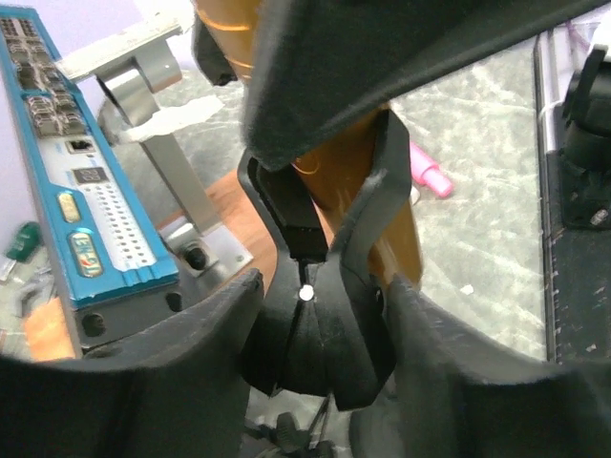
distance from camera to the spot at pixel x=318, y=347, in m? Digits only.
0.115
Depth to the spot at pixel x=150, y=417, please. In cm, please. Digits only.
6.3
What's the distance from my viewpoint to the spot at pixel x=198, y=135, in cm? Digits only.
70.1
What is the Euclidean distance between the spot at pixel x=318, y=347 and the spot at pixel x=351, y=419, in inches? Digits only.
11.7
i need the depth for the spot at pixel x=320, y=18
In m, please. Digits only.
0.069
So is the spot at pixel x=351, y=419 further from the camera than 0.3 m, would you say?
Yes
